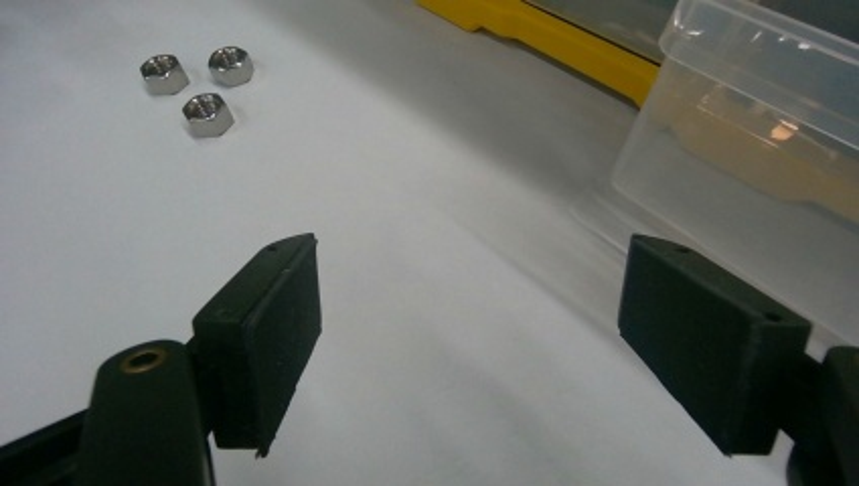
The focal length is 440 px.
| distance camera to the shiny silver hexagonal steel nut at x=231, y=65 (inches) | 9.8 |
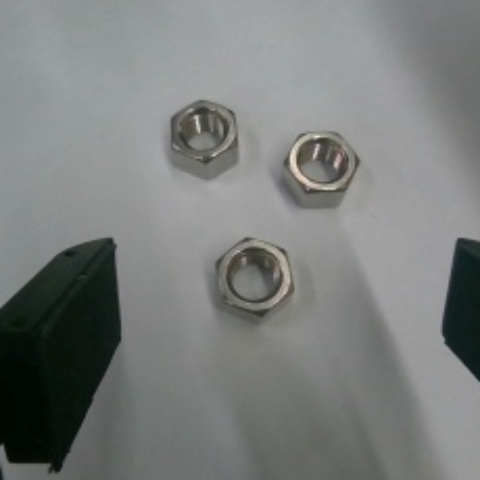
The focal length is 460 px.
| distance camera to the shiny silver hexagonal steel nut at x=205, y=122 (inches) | 5.8 |
